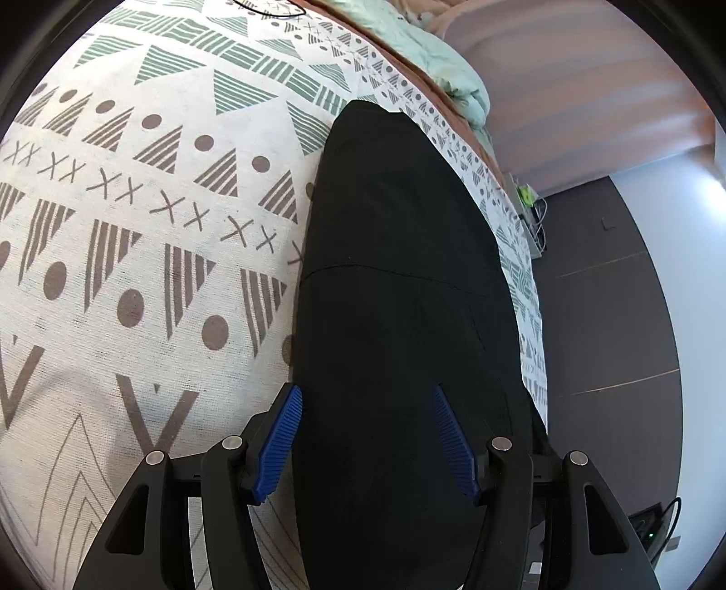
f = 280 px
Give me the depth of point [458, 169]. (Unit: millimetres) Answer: 461mm
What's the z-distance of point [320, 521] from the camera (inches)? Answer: 4.6in
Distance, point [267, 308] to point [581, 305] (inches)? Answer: 67.8in
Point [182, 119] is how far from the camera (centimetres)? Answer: 12.6cm
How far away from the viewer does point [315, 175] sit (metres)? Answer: 0.204m
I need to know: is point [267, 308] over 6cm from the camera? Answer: yes
